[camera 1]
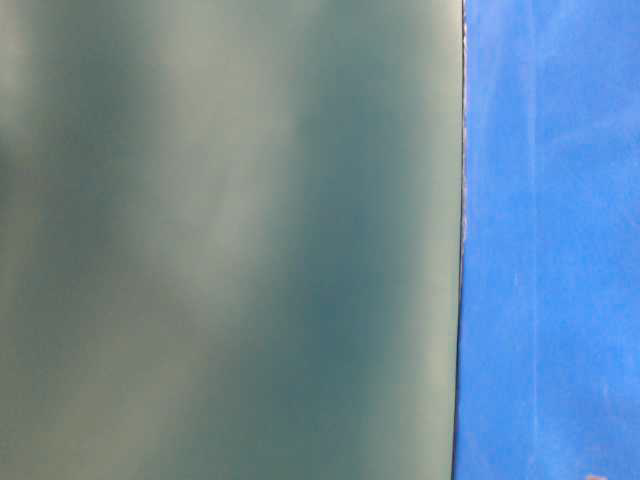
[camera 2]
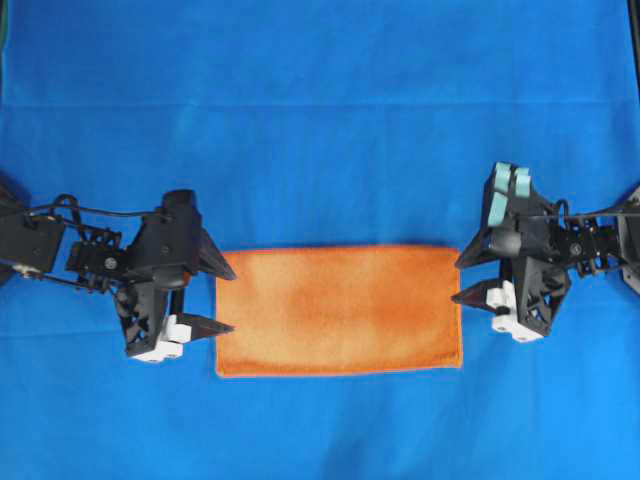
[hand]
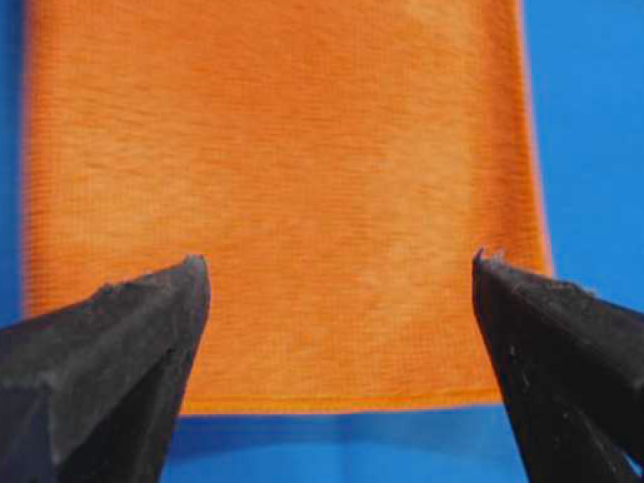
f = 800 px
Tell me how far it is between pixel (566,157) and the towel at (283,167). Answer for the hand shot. about 0.099 m
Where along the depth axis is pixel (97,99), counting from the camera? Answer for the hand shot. about 0.223 m
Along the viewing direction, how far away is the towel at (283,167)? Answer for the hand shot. about 0.235 m
